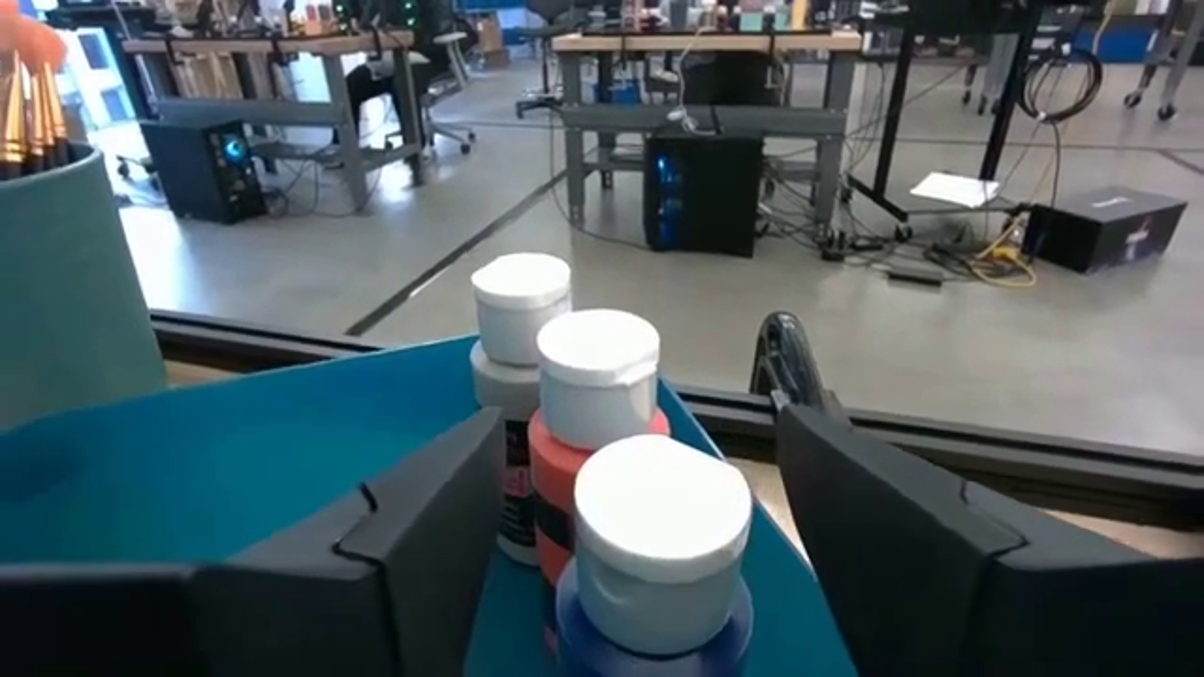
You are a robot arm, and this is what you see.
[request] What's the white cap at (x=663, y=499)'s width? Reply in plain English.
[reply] It measures about 1.0 in.
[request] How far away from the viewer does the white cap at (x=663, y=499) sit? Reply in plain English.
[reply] 3.6 in, roughly.
